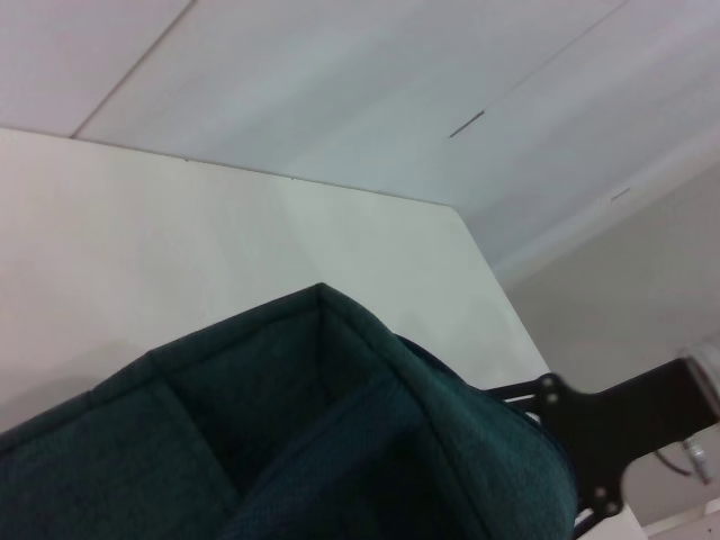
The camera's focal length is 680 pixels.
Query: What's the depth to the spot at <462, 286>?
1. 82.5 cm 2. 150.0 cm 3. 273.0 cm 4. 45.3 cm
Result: 1. 82.5 cm
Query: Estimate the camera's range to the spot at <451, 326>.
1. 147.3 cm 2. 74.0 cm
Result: 2. 74.0 cm
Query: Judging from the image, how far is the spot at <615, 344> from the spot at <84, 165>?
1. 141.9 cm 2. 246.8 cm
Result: 1. 141.9 cm
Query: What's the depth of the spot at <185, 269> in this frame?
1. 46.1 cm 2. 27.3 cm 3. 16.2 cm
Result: 1. 46.1 cm
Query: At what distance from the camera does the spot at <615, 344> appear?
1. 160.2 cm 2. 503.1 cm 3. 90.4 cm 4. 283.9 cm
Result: 1. 160.2 cm
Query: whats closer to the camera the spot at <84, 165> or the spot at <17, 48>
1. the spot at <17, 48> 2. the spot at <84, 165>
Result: 1. the spot at <17, 48>
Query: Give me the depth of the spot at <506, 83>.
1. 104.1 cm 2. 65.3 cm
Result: 2. 65.3 cm
